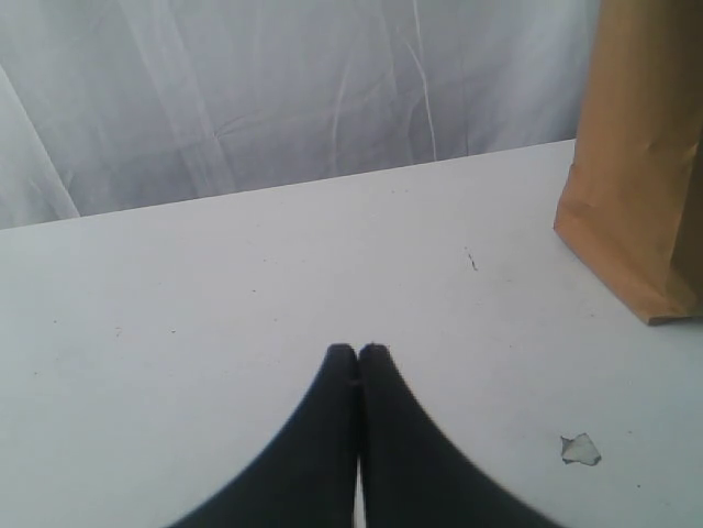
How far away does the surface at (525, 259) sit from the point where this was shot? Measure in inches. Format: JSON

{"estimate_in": 18.2}

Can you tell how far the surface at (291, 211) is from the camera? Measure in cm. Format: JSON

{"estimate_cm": 63.6}

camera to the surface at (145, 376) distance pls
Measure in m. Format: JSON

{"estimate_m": 0.406}

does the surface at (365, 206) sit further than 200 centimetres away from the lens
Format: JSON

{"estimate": false}

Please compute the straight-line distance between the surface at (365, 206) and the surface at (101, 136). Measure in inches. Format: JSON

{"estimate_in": 15.6}

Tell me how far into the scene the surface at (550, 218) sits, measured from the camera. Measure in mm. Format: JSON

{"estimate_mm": 517}

